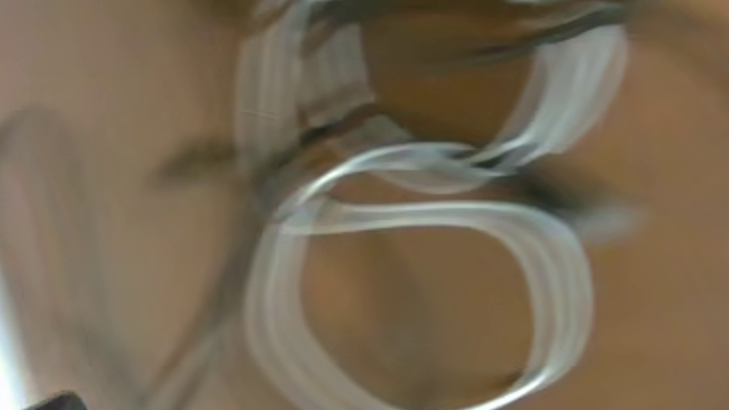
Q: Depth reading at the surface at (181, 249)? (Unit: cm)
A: 33.4 centimeters
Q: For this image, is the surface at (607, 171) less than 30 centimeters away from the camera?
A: Yes
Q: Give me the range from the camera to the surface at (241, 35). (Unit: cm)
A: 27.4 centimeters
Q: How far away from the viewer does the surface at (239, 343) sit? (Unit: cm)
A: 33.0 centimeters
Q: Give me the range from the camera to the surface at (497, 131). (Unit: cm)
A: 22.4 centimeters
